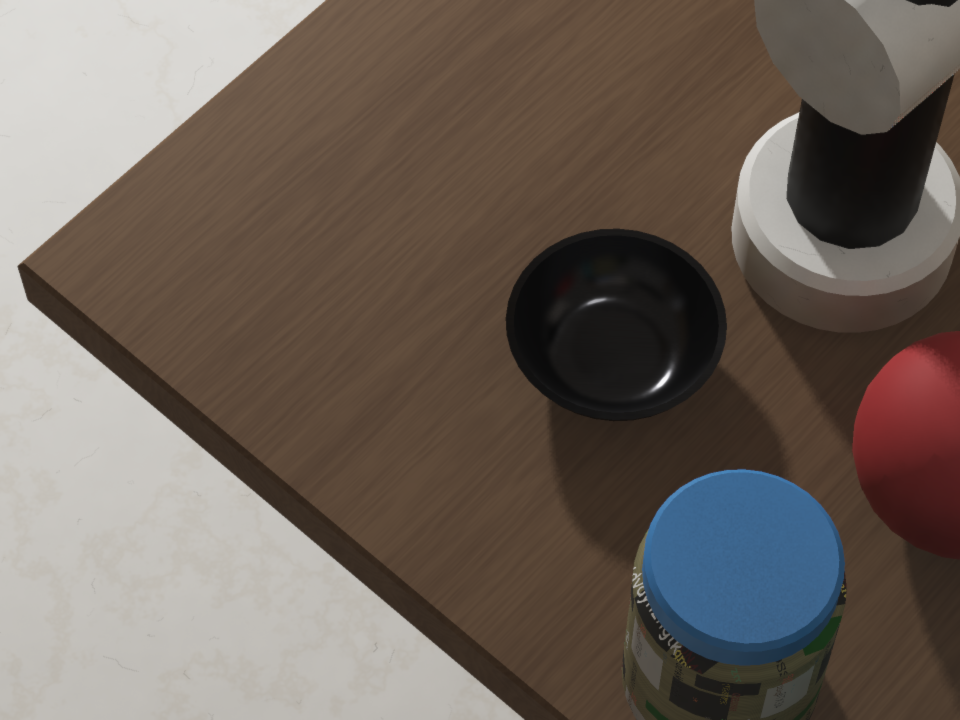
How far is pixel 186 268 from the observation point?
0.991 m

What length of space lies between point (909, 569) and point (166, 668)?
0.787 metres

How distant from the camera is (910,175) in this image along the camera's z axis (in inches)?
36.19

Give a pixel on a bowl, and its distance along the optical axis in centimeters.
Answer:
[616,324], 97.4 centimeters

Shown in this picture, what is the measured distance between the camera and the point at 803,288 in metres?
0.953

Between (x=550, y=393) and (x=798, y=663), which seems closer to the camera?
(x=798, y=663)

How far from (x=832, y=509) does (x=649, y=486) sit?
0.067m

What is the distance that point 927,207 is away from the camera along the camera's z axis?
962mm

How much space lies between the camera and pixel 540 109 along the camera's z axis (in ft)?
3.368

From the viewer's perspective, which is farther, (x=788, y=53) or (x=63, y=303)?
(x=63, y=303)

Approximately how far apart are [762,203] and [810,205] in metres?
0.025

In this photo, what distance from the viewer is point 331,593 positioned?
5.407ft

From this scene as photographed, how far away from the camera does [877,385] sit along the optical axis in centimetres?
90.3

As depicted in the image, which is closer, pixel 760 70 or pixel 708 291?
pixel 708 291

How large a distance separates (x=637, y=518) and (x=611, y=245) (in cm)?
10.6

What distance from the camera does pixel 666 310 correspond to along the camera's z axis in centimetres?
97.4

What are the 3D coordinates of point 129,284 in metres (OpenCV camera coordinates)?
(-0.134, -0.029, 0.987)

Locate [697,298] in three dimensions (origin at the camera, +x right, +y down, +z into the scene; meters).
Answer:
(0.081, -0.023, 0.964)
